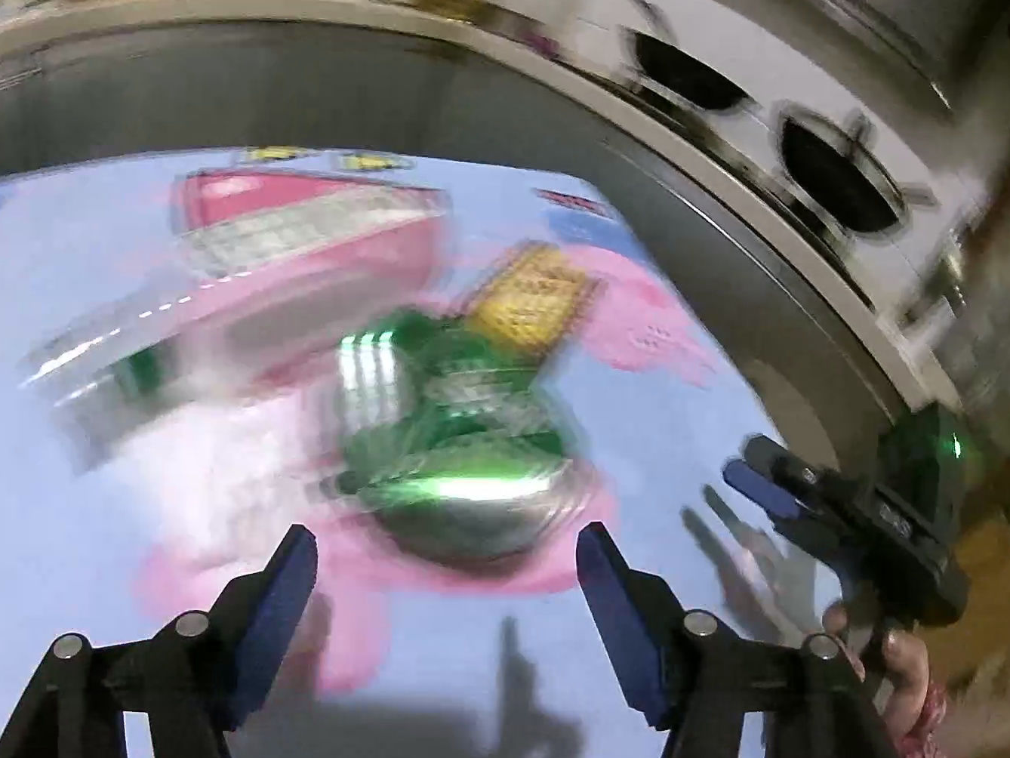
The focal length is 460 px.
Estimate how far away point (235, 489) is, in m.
0.173
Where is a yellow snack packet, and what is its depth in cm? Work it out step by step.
Position in the image: (532, 300)
Edge pixels: (497, 271), (564, 336)
Span in the image = sqrt((564 - 497)^2 + (336 - 271)^2) = 93 px
Physical span ≈ 5.8 cm
Distance from the camera = focal length * physical span / span in the image = 460 * 5.8 / 93 = 28.7 cm
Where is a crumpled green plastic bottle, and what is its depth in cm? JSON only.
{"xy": [453, 436], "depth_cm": 16.5}
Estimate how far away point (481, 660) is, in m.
0.170
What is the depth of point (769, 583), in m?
0.253
